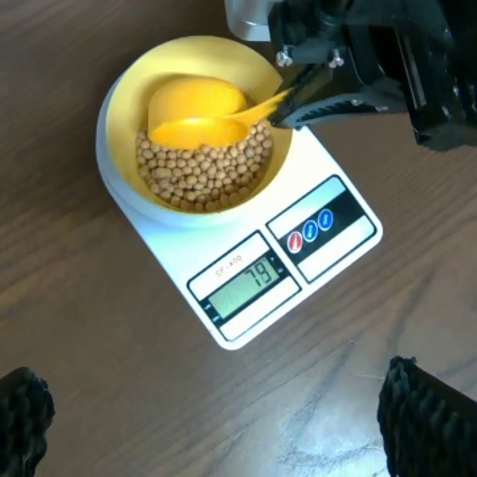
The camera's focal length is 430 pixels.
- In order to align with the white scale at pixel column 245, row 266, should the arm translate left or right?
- right
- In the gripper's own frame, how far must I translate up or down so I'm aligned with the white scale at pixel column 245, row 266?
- down by 8.6cm
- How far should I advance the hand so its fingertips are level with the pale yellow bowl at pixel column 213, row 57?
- about 24.5cm
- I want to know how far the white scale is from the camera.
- about 31.7cm
